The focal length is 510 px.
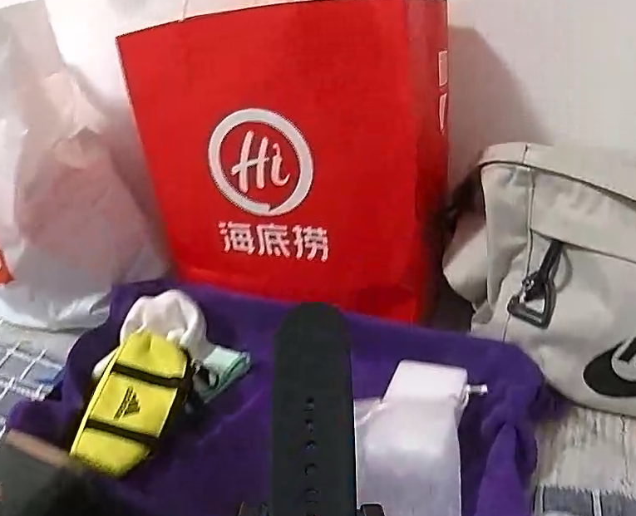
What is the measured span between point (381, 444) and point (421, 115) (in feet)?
0.72

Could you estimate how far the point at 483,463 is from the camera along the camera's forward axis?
10.95 inches

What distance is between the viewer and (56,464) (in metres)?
0.26

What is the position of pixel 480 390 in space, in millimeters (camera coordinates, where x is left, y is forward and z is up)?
(-108, 320, -84)

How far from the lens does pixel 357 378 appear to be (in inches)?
14.92

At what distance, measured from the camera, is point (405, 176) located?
346mm

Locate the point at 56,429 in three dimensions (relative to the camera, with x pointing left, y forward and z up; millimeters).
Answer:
(200, 336, -120)

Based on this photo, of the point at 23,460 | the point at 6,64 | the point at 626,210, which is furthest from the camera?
the point at 6,64

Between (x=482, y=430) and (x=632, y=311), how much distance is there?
13.2cm

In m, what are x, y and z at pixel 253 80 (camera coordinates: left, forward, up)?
(0.044, 0.348, 0.128)

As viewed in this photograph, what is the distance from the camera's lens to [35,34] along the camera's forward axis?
0.36m

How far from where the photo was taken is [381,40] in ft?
1.00

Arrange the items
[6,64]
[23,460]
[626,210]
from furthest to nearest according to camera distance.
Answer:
[6,64] → [626,210] → [23,460]

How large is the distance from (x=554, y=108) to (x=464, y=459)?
0.978 feet

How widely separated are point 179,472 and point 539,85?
1.352 ft

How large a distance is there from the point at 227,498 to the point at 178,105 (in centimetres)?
29.0

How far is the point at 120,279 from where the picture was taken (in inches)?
18.18

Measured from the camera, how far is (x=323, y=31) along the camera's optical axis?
1.033 ft

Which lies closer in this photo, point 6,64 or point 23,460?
point 23,460

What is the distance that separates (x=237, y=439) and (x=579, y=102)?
1.263 ft

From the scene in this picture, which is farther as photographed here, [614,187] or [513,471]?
[614,187]

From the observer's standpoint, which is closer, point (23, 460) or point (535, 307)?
point (23, 460)

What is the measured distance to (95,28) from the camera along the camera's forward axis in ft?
1.62
